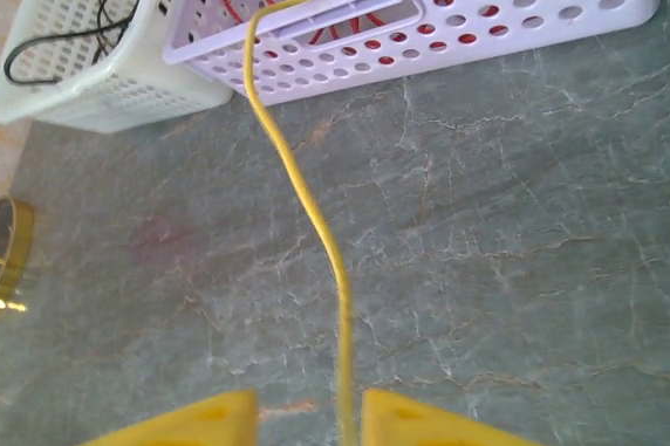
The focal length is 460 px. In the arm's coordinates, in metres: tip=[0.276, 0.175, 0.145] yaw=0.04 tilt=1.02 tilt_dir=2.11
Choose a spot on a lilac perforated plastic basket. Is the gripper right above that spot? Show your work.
Lilac perforated plastic basket: at (408, 18)
Where the gripper would land: (501, 418)
Gap right in the picture: about -0.002 m
Gap up in the picture: about 0.183 m
Picture right, in the arm's axes = (cos(yaw), sin(yaw)) = (cos(0.04), sin(0.04)) = (0.999, 0.040)
Picture up, in the arm's axes = (-sin(yaw), cos(yaw)) = (-0.040, 0.999)
Move = gap right * picture right + gap up * picture up = -0.002 * (0.999, 0.040) + 0.183 * (-0.040, 0.999) = (-0.009, 0.183) m
Target = tip + move = (0.276, 0.175) + (-0.009, 0.183) = (0.267, 0.358) m
Distance to move = sqrt((-0.009)^2 + 0.183^2) = 0.183 m
Lined up (within 0.02 m)? 0.183 >= 0.02, so no
